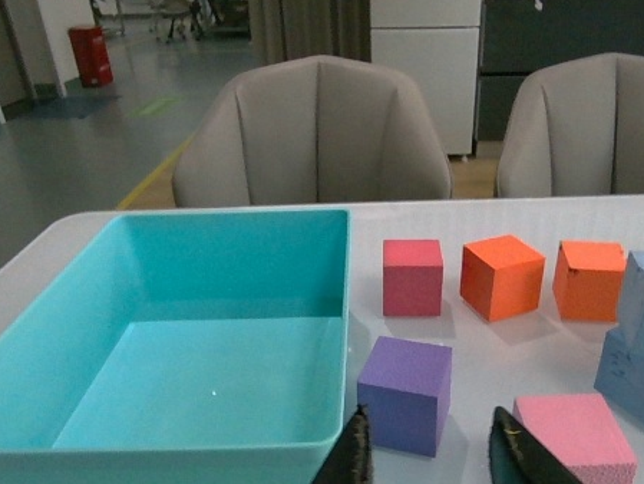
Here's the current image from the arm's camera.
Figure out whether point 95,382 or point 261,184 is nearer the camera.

It looks like point 95,382 is nearer.

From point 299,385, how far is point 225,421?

Best guess: 0.069 meters.

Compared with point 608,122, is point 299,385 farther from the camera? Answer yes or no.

no

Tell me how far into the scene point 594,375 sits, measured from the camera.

About 0.477 meters from the camera.

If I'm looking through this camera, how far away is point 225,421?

Close to 0.456 meters.

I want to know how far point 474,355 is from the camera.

That's 0.517 meters.

